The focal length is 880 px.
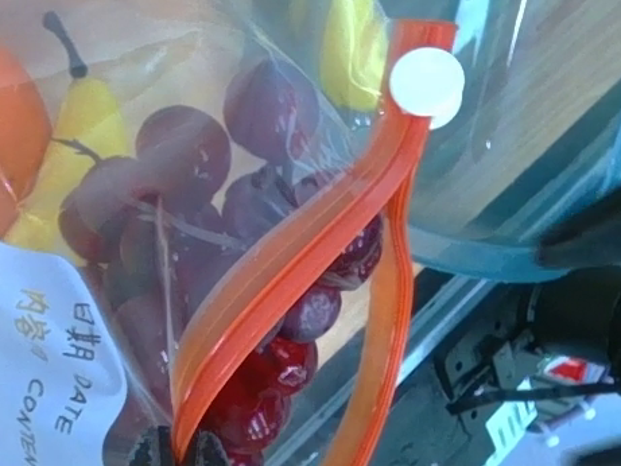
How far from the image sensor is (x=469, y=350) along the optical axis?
0.543 metres

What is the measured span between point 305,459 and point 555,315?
18.7cm

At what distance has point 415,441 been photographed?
0.525m

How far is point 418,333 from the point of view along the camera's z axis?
20.62 inches

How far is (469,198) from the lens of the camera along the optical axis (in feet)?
1.740

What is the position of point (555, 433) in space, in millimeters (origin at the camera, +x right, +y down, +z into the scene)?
(173, 144, 643)

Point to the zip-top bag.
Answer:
(10,402)

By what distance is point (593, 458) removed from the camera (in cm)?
22.0

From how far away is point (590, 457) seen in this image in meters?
0.221

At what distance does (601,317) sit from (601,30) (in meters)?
0.188

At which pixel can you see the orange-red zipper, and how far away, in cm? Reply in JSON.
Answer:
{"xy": [279, 280], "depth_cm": 13.2}

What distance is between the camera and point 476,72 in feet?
1.690

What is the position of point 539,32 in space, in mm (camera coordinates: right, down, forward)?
(130, -115, 553)

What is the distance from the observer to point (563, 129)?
587 mm
